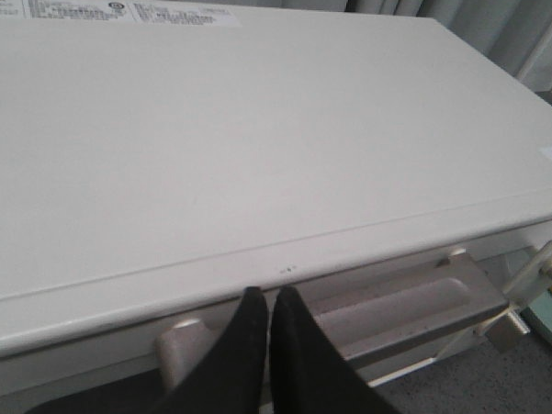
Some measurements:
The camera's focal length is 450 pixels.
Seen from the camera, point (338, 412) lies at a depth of 2.6 in.
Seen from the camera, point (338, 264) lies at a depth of 6.1 in.
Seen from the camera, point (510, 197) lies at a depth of 8.1 in.
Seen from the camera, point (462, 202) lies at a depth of 7.7 in.
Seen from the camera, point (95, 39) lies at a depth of 8.6 in.
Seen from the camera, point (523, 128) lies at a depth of 10.2 in.
